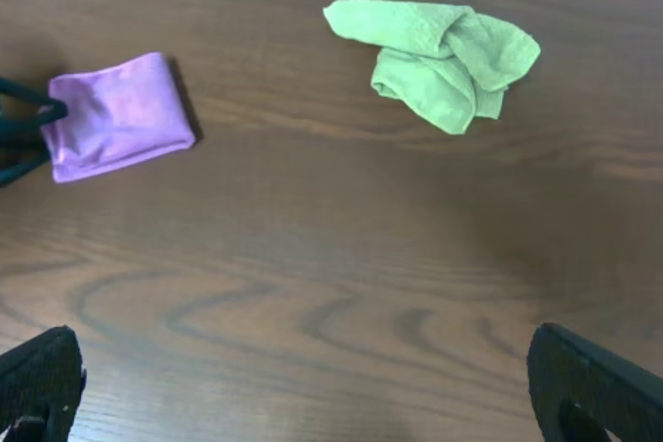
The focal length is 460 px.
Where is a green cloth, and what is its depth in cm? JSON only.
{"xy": [458, 53], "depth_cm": 53.9}
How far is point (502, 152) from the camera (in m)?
0.53
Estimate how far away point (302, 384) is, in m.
0.44
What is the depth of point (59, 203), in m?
0.50
